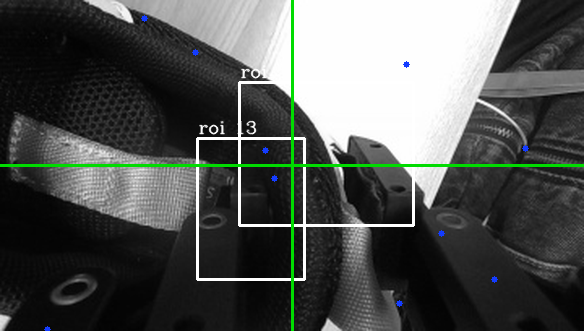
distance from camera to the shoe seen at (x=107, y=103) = 4 in.
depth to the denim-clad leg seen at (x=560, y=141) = 8 in.
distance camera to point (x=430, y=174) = 8 in.
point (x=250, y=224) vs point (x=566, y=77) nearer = Point (x=250, y=224).
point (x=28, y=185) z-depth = 4 in.
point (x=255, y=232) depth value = 3 in.
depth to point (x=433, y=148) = 8 in.
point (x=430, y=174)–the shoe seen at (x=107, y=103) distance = 6 in.
